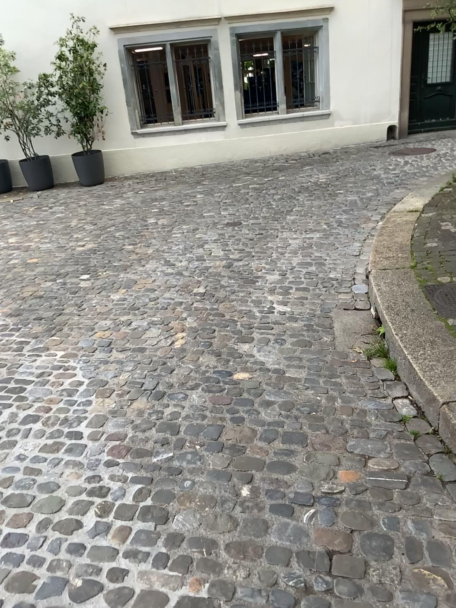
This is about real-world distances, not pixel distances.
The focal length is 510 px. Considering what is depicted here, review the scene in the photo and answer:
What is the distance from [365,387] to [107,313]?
78.5 inches

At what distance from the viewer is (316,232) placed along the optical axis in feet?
16.0

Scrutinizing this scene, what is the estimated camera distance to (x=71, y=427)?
98.7 inches

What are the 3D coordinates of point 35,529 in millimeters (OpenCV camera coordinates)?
(-732, 888, 1931)

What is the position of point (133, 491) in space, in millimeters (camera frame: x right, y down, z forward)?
(-383, 791, 2057)

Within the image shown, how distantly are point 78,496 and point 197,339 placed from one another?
4.50ft

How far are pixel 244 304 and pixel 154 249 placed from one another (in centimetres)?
163

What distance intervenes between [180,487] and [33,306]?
2.54 meters

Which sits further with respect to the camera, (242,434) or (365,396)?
(365,396)

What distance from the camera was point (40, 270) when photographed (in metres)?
4.88

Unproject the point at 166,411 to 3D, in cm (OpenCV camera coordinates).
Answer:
(-31, 58, 257)

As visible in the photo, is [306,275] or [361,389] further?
[306,275]

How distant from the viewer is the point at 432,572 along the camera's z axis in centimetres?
163

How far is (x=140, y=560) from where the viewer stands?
5.71 ft

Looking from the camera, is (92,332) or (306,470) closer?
(306,470)

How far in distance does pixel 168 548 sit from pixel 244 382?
3.67 feet

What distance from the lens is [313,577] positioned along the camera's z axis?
63.7 inches

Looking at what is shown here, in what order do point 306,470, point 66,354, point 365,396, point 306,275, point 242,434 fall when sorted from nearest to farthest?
point 306,470 < point 242,434 < point 365,396 < point 66,354 < point 306,275

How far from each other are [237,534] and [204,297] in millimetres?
2223

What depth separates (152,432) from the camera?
2.41m

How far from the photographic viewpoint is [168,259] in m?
4.66

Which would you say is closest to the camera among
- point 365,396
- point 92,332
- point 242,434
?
point 242,434

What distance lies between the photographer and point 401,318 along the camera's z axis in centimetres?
290
